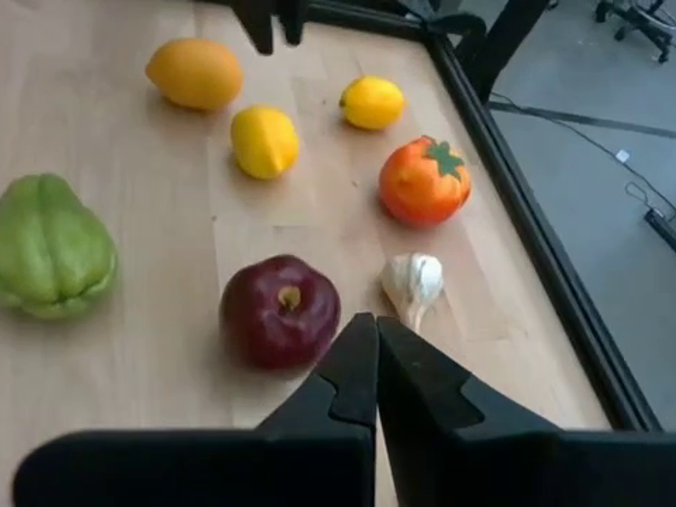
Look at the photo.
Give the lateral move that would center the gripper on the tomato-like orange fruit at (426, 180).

Right 6.4cm

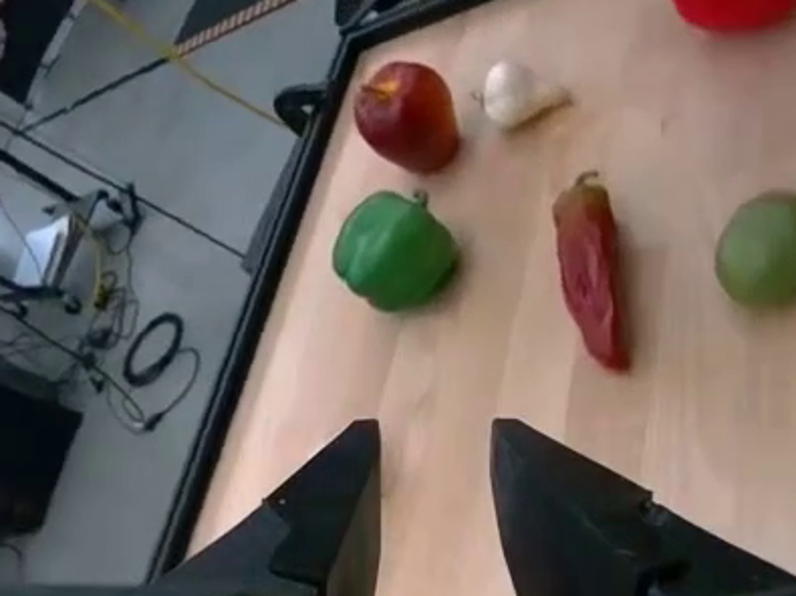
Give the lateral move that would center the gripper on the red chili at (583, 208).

Right 11.7cm

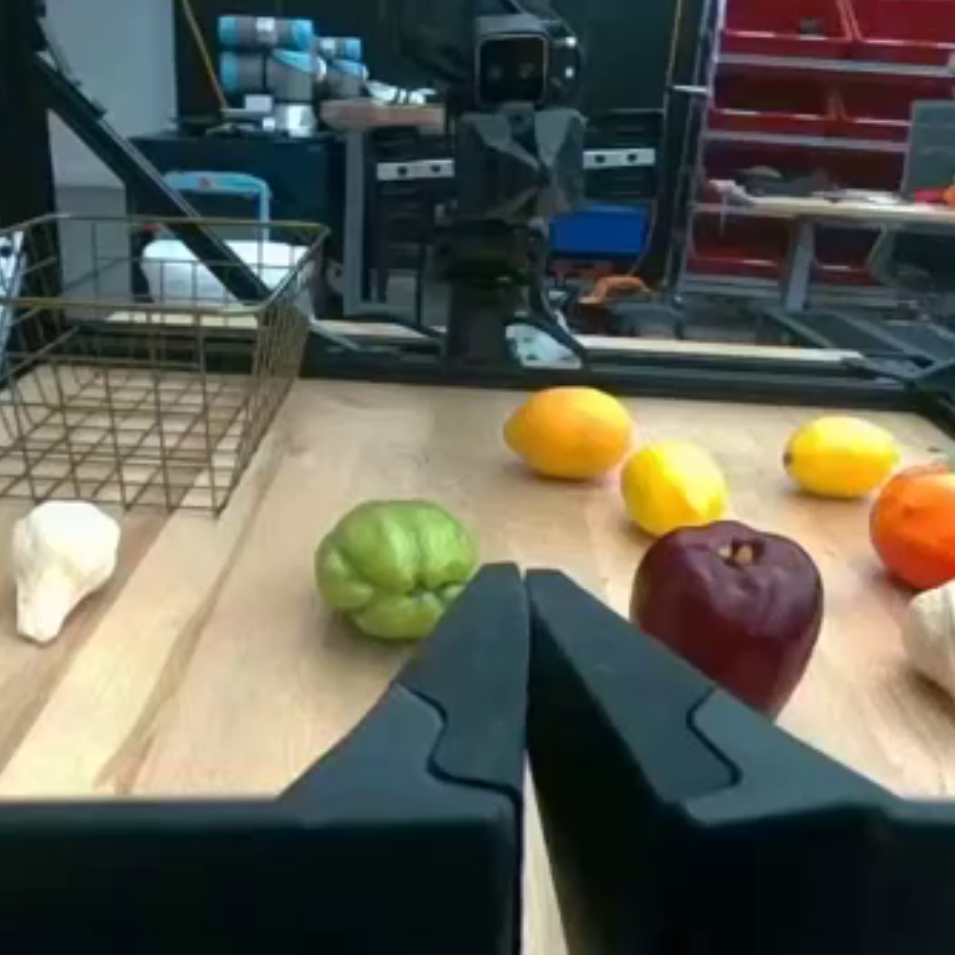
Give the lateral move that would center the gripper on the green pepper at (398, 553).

Left 3.0cm

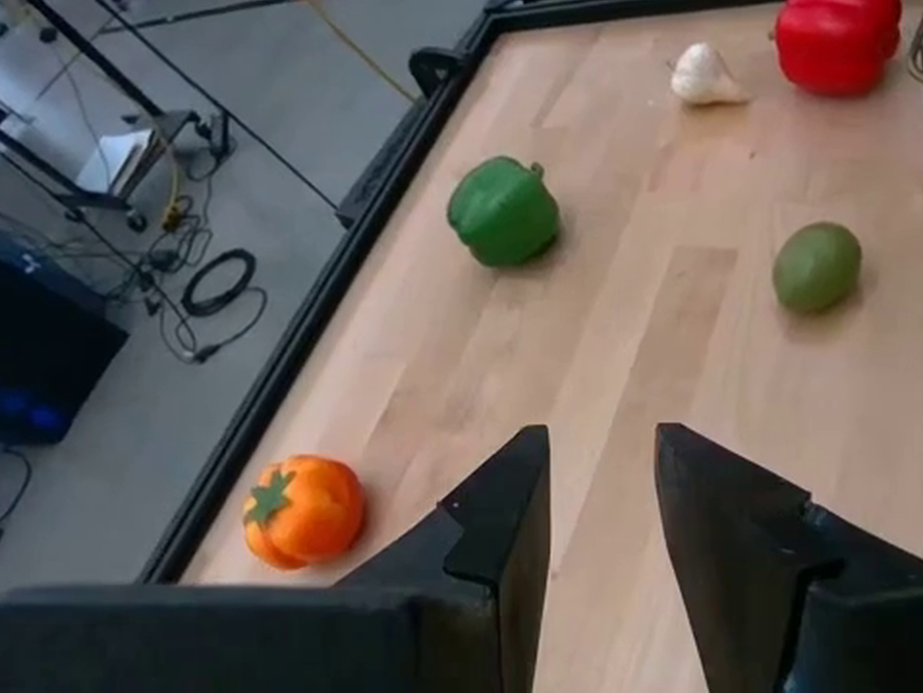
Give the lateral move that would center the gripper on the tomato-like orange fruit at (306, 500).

Left 16.6cm

